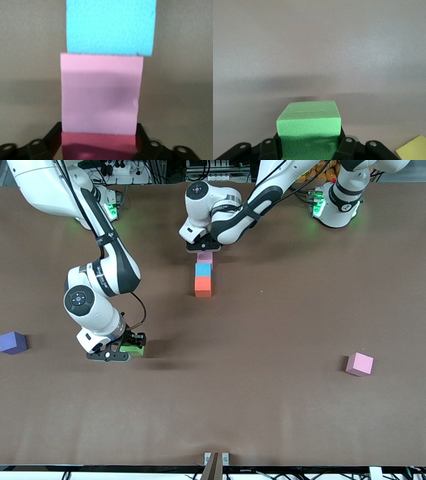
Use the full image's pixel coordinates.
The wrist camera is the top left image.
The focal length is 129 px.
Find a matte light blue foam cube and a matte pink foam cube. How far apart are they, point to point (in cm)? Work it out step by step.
Matte light blue foam cube: at (112, 26), depth ≈ 8.9 cm
Matte pink foam cube: at (99, 96), depth ≈ 10.1 cm
Difference in the image plane ≈ 5.1 cm
Depth difference = 10.1 − 8.9 = 1.2 cm
Straight-line distance = √(difference in the image plane² + depth difference²) = √(5.1² + 1.2²) = 5.2 cm
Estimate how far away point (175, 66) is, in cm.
14.5
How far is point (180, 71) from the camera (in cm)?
14.6
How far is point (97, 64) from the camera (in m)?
0.096
